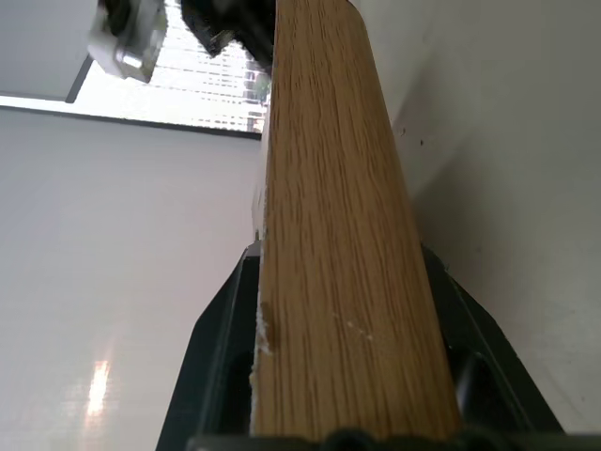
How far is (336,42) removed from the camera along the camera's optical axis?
11.2cm

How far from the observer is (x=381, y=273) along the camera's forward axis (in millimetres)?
65

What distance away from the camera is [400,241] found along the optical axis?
6.9 cm

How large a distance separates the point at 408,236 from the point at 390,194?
0.035 feet

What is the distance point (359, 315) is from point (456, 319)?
0.068 feet

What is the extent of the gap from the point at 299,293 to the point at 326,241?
0.01 metres

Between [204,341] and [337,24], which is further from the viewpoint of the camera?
[337,24]

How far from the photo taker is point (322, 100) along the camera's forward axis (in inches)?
3.72

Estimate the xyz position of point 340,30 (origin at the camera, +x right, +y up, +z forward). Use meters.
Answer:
(0.013, 0.062, 0.116)

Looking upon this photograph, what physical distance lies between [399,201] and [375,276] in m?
0.02

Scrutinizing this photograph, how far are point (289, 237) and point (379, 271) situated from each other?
17 millimetres

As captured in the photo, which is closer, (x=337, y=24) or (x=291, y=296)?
(x=291, y=296)

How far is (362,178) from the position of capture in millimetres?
78

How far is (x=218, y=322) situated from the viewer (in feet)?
0.23

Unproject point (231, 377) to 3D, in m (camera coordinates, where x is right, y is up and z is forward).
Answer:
(-0.011, -0.024, 0.060)

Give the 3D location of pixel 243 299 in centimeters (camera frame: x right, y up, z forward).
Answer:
(-1.1, -1.4, 7.1)

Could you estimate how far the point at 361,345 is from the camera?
58 millimetres

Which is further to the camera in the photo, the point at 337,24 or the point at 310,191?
the point at 337,24

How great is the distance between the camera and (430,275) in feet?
0.25

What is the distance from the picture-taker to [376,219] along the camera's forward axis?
0.234ft

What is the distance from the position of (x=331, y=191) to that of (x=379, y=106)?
38 millimetres
